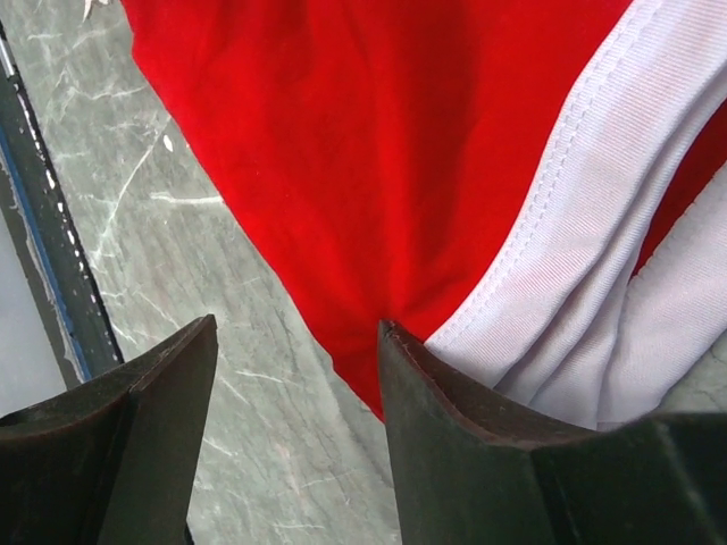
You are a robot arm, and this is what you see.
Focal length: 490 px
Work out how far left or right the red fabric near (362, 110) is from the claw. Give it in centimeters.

Right 1.9 cm

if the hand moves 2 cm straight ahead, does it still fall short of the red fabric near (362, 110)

Yep

